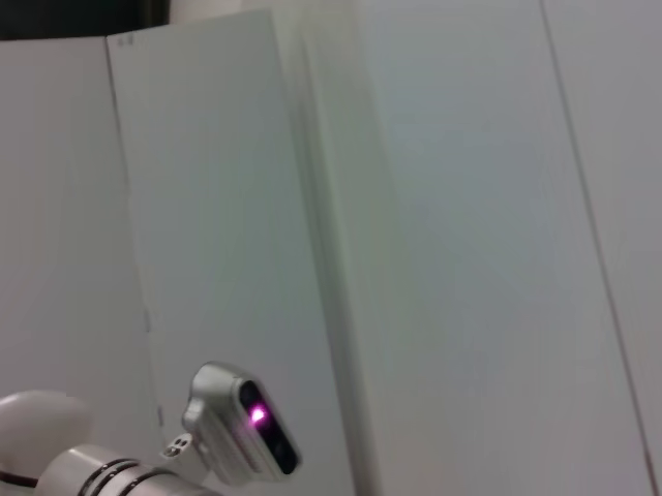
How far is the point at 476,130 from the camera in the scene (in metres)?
0.70

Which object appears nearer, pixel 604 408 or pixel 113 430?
pixel 604 408

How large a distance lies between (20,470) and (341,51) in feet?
3.01

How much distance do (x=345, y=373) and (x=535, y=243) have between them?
81.7cm

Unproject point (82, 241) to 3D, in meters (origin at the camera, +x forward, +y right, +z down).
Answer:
(1.370, -0.555, -0.020)

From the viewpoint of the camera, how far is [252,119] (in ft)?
4.56

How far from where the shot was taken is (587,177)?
54.5 cm

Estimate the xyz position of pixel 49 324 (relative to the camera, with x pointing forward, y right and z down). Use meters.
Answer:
(1.340, -0.612, 0.158)

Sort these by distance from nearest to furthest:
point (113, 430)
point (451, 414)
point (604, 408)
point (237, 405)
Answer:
point (237, 405)
point (604, 408)
point (451, 414)
point (113, 430)

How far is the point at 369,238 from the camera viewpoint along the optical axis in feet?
3.71

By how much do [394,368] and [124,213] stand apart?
27.80 inches

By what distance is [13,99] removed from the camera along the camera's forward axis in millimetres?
1383

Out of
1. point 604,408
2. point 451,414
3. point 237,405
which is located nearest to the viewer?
point 237,405

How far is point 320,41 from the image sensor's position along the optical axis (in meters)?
1.26

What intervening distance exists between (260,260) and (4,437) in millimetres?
928

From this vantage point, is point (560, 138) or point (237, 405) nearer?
point (237, 405)

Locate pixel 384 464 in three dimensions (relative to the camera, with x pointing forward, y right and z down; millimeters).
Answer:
(1210, 89, 412)

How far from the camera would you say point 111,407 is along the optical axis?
4.387ft

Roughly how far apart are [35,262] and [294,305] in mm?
559

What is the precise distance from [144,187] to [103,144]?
0.14 m

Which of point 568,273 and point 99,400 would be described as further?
point 99,400

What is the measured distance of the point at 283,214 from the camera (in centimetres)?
137.0

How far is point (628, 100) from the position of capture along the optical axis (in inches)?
19.34
